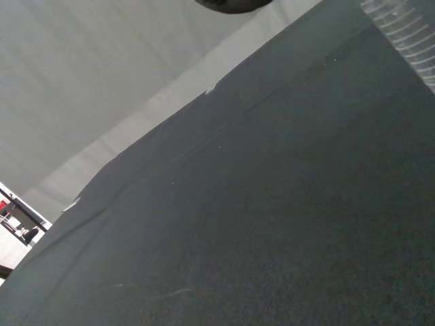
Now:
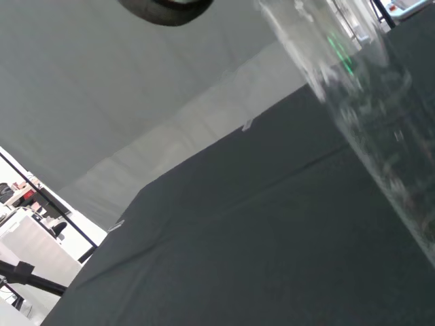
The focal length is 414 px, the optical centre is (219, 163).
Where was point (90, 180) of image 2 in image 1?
[57, 180]
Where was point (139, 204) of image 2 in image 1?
[97, 181]
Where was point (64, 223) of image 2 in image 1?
[36, 230]
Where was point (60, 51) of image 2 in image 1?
[20, 42]
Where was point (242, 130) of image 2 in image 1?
[206, 93]
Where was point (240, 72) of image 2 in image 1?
[209, 58]
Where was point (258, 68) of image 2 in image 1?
[228, 54]
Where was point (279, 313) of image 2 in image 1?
[227, 232]
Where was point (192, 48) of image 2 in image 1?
[159, 34]
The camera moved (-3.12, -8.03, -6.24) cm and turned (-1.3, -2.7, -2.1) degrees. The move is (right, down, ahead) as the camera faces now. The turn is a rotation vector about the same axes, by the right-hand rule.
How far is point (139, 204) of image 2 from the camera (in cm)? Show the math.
Match in image 1: (97, 181)
Lens distortion: small
With the camera's turn undone = (97, 181) rotated by (1.3, 2.7, 2.1) degrees = (118, 167)
Parallax in y = 167 - 204 = -37 px
Pixels from centre = 167 - 163 = 4 px
Depth = (focal length * move down - pixels from centre * move ahead) / parallax = (414 * (-8.03) - 4 * (-6.24)) / (-37) = (-3324.42 - (-24.96)) / (-37) = -3299.46 / (-37) = 89.2 cm
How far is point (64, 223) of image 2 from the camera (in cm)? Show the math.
Match in image 1: (36, 230)
Lens distortion: small
With the camera's turn undone = (36, 230) rotated by (1.3, 2.7, 2.1) degrees = (57, 213)
Parallax in y = 213 - 223 = -10 px
Pixels from centre = 213 - 163 = 50 px
Depth = (focal length * move down - pixels from centre * move ahead) / parallax = (414 * (-8.03) - 50 * (-6.24)) / (-10) = (-3324.42 - (-312)) / (-10) = -3012.42 / (-10) = 301.2 cm
